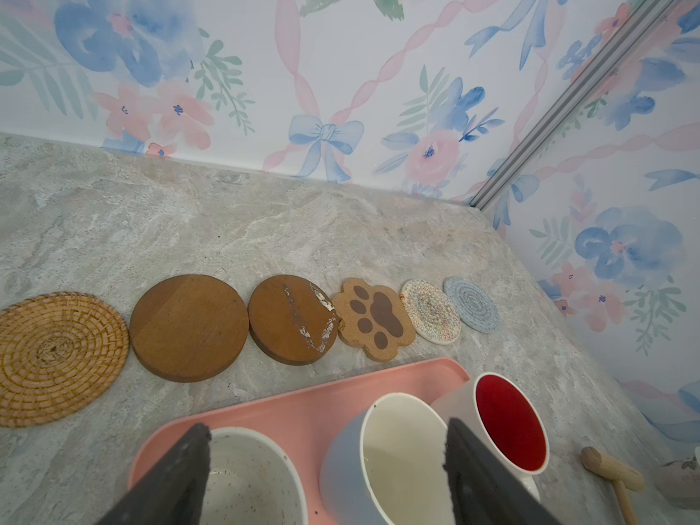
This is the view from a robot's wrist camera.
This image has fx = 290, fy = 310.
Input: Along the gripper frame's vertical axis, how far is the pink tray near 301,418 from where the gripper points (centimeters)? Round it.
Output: down 16 centimeters
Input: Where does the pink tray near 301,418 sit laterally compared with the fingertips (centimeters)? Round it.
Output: left 2 centimeters
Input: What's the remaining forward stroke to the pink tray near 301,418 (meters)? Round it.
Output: 0.13 meters
